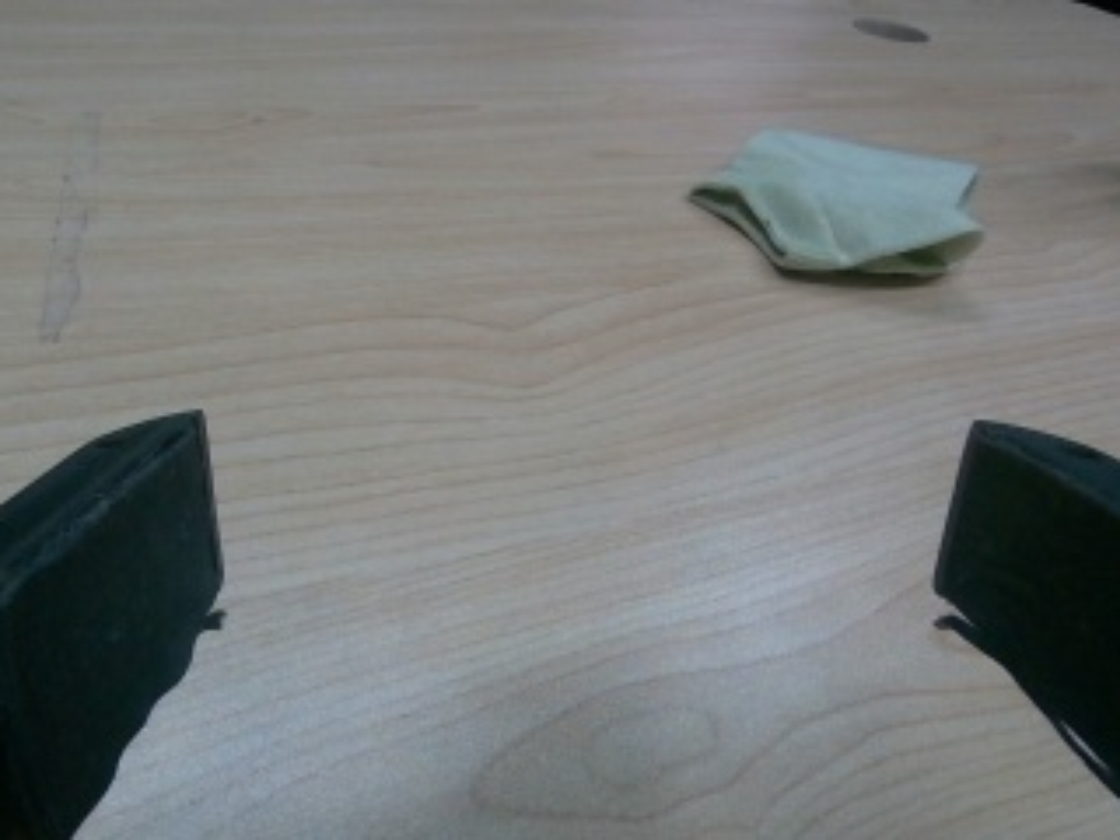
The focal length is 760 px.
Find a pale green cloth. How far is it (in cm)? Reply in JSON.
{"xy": [845, 204], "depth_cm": 25.2}
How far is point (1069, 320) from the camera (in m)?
0.249
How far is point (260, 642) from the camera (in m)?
0.139
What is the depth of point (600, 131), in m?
0.332
